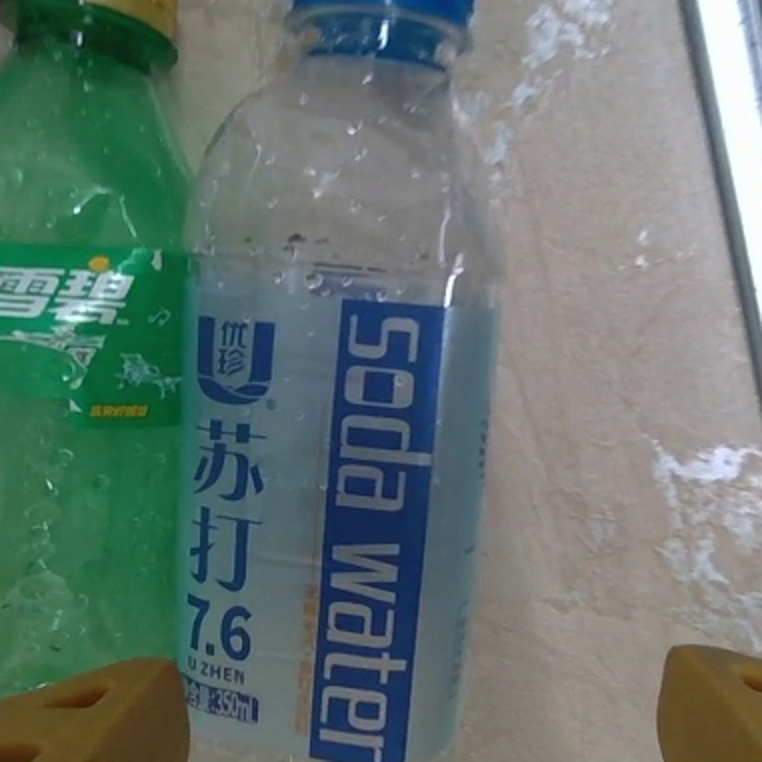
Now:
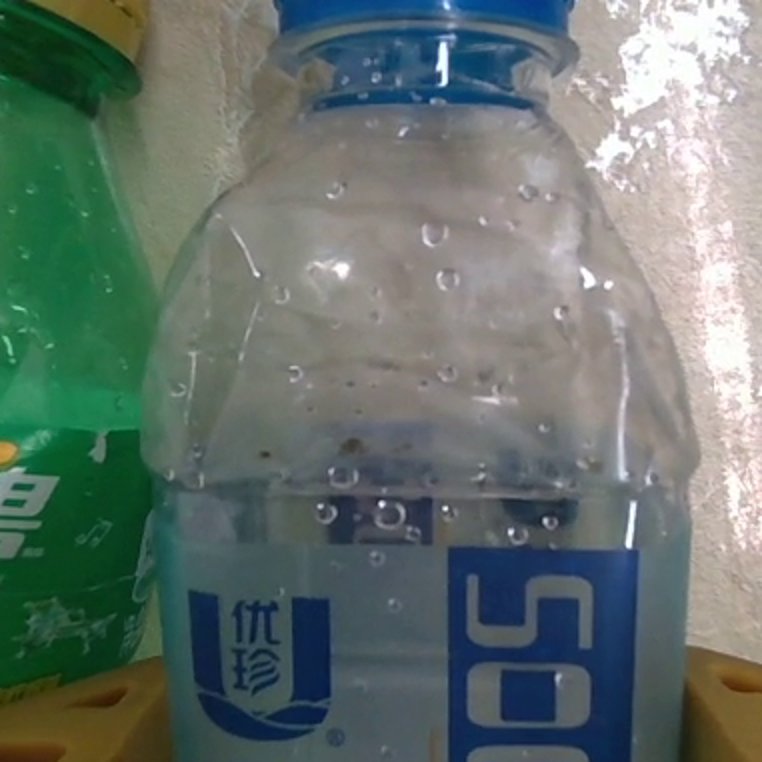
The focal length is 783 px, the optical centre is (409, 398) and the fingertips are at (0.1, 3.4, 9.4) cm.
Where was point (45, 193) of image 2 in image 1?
[122, 120]
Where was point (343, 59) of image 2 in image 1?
[323, 27]
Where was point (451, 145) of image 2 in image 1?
[373, 80]
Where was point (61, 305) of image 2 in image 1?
[133, 182]
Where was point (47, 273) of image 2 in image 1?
[125, 164]
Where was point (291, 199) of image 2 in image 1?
[280, 103]
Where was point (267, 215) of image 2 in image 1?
[267, 111]
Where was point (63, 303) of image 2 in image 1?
[134, 181]
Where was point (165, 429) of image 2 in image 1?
[194, 223]
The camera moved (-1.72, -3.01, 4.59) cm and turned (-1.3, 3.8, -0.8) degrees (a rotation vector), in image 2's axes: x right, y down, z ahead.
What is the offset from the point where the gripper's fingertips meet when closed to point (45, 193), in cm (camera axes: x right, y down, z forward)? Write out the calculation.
Match in image 1: (122, 120)
Lens distortion: small
With the camera's turn undone = (122, 120) rotated by (1.3, -3.8, 0.8) degrees = (63, 87)
Shift in y = 87 - 193 = -106 px
Pixels from centre = 87 - 398 = -311 px
Depth = (focal length · move down - pixels from centre · move ahead) / shift = (783 · (-3.01) - (-311) · 4.59) / (-106) = (-2356.83 - (-1427.49)) / (-106) = -929.34 / (-106) = 8.8 cm
Right of the camera = (x - centre x) · depth / focal length = (45 - 409) · 8.8 / 783 = -4.1 cm
Down from the camera = (y - centre y) · depth / focal length = (193 - 398) · 8.8 / 783 = -2.3 cm
Offset = (right, down, depth) - fingertips = (-4.1, -2.3, 8.8) - (0.1, 3.4, 9.4) = (-4.2, -5.7, -0.6) cm
Would the fingertips close on that exact spot? no
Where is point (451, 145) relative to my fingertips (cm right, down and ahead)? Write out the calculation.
Match in image 1: (373, 80)
Lens distortion: small
With the camera's turn undone = (373, 80) rotated by (1.3, -3.8, 0.8) degrees = (325, 57)
Shift in x = 325 - 451 = -126 px
Pixels from centre = 325 - 409 = -84 px
Depth = (focal length · move right - pixels from centre · move ahead) / shift = (783 · (-1.72) - (-84) · 4.59) / (-126) = (-1346.76 - (-385.56)) / (-126) = -961.2 / (-126) = 7.6 cm
Right of the camera = (x - centre x) · depth / focal length = (451 - 409) · 7.6 / 783 = 0.4 cm
Down from the camera = (y - centre y) · depth / focal length = (145 - 398) · 7.6 / 783 = -2.5 cm
Offset = (right, down, depth) - fingertips = (0.4, -2.5, 7.6) - (0.1, 3.4, 9.4) = (0.3, -5.9, -1.8) cm
Would the fingertips close on that exact spot? no
